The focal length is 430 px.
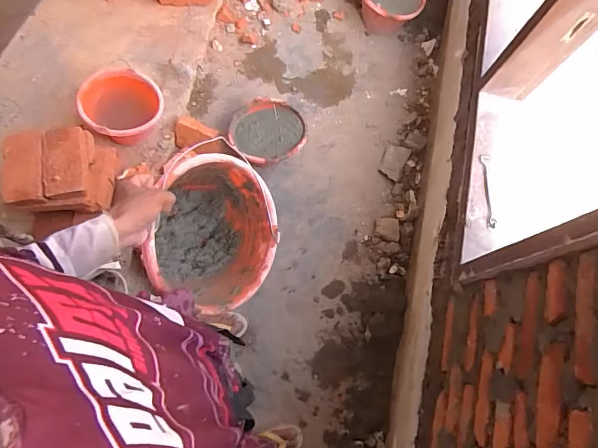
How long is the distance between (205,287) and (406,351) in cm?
84.0

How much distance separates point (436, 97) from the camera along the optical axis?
1758 millimetres

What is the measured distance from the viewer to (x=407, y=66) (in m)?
1.814

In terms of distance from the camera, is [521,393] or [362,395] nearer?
[521,393]

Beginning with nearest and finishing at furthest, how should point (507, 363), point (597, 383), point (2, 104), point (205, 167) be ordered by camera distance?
1. point (597, 383)
2. point (205, 167)
3. point (507, 363)
4. point (2, 104)

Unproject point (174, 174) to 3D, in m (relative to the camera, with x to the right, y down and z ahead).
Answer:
(-0.184, -0.073, 0.639)

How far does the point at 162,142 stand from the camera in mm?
1564

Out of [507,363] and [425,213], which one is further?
[425,213]

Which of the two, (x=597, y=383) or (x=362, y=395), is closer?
(x=597, y=383)

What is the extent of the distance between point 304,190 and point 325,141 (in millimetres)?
228

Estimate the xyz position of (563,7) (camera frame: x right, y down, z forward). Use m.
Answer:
(0.560, -0.457, 0.919)

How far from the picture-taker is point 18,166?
1216 mm

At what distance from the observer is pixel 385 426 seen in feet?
4.596

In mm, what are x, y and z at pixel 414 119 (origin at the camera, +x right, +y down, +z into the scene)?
(459, -414, 1725)

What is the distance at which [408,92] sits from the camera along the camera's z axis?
1770mm

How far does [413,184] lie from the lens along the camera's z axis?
1.638m

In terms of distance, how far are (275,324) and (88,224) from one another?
3.314ft

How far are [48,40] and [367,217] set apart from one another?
1.389 m

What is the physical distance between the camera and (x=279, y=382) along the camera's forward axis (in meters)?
1.435

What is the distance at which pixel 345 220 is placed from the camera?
1598 millimetres

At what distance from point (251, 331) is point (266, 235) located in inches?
30.11

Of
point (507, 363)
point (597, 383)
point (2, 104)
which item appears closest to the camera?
point (597, 383)

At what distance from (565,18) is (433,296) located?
0.757 m
